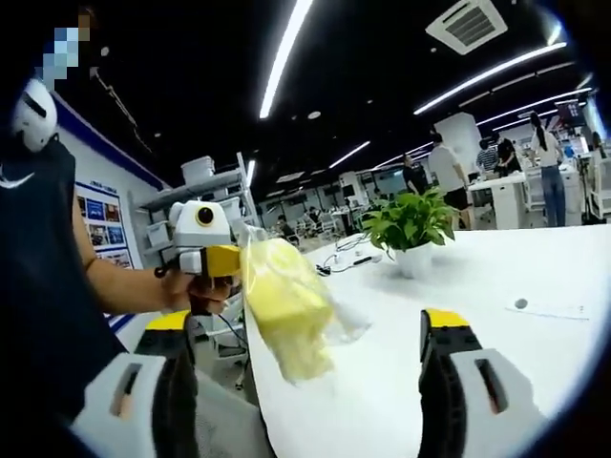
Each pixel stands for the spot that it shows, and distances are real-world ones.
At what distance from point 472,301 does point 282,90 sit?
9.758 feet

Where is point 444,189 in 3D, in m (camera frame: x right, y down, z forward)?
(2.038, -0.536, 2.455)

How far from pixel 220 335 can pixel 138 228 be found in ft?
6.15

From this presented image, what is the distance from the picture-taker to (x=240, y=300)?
1251mm

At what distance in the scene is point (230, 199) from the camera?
214.6 cm

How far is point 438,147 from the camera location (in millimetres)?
2339

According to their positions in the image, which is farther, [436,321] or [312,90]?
[312,90]

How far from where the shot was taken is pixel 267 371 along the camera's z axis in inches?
16.10

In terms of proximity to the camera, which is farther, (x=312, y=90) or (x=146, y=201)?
(x=312, y=90)

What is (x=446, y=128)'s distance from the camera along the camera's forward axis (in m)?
3.82

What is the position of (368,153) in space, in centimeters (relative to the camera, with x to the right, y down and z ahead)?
(186.0, -218.2, 559.5)

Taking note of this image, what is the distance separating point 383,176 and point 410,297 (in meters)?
5.56

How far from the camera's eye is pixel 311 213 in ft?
19.83

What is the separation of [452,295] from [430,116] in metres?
5.25

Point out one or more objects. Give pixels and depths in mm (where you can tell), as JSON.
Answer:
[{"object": "white counter", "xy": [496, 277]}, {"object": "clear bag", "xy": [329, 324]}, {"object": "yellow block", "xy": [284, 307], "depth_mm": 87}, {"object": "potted plant", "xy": [412, 229], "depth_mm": 554}]

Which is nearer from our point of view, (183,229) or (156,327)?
(156,327)

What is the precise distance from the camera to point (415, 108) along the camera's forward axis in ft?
11.03

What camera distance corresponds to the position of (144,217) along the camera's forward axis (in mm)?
2096
